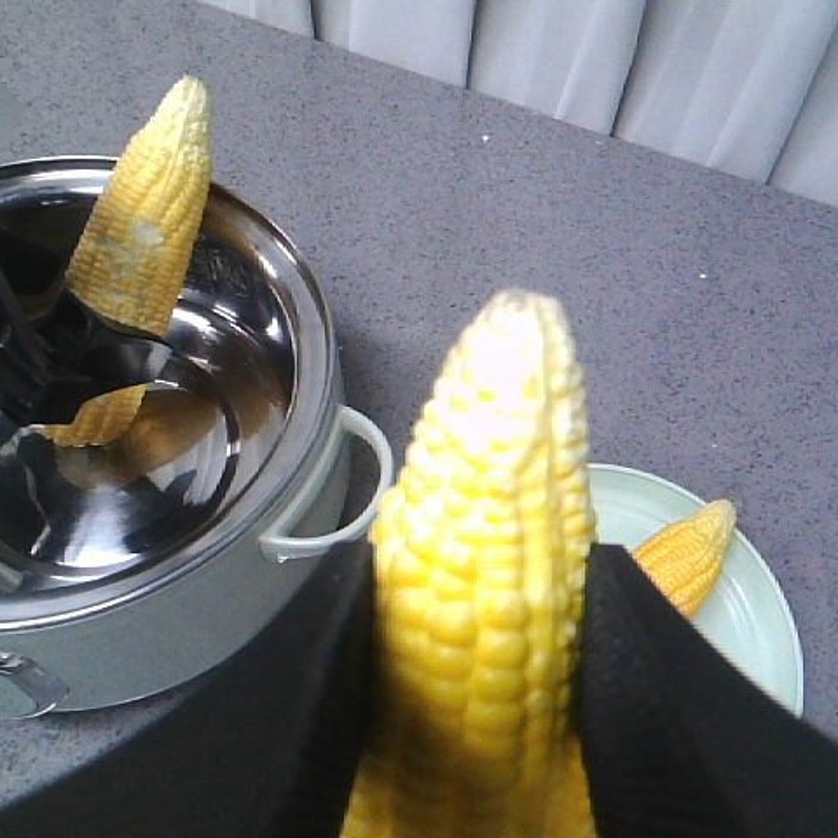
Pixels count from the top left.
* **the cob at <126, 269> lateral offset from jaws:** 15.8 centimetres to the left.
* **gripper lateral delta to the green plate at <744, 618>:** 13.8 centimetres to the right.
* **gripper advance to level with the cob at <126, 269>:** 29.1 centimetres.
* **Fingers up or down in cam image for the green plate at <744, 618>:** Down.
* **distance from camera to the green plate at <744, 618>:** 44.3 centimetres.
